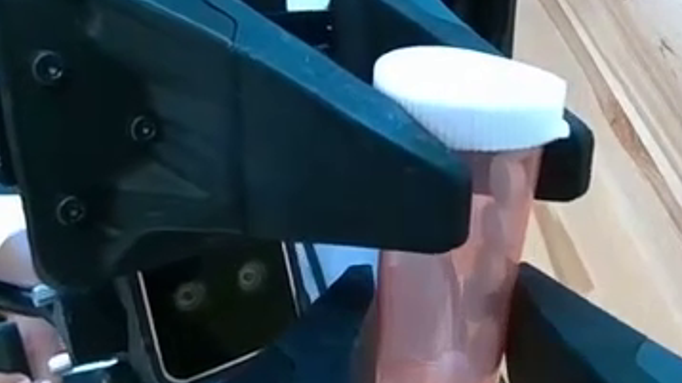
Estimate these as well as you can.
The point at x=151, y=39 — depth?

approximately 9.2 cm

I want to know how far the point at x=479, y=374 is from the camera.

approximately 9.9 cm

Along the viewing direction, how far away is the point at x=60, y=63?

approximately 9.8 cm

